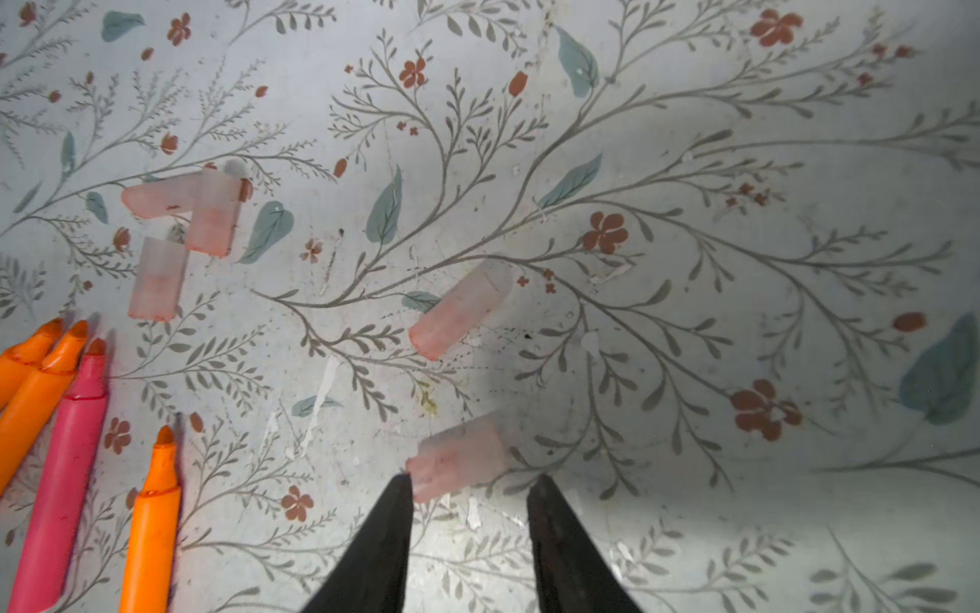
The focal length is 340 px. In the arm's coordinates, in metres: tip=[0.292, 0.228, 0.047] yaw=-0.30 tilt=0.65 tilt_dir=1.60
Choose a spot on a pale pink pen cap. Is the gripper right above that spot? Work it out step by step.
Pale pink pen cap: pixel (458, 461)
Where the gripper would land: (491, 456)
Error right in the picture ≈ -0.013 m
Error up in the picture ≈ -0.002 m
Picture right, in the arm's axes = (cos(yaw), sin(yaw)) = (cos(-0.30), sin(-0.30)) = (0.955, -0.296)
Picture up, in the arm's axes = (-sin(yaw), cos(yaw)) = (0.296, 0.955)
Move = error right × picture right + error up × picture up = -0.013 × (0.955, -0.296) + (-0.002) × (0.296, 0.955) = (-0.013, 0.002) m
Target = tip + move = (0.292, 0.228) + (-0.013, 0.002) = (0.279, 0.230) m
Distance to move = √((-0.013)² + 0.002²) = 0.013 m
Lined up (within 0.02 m)? 0.013 < 0.02, so yes
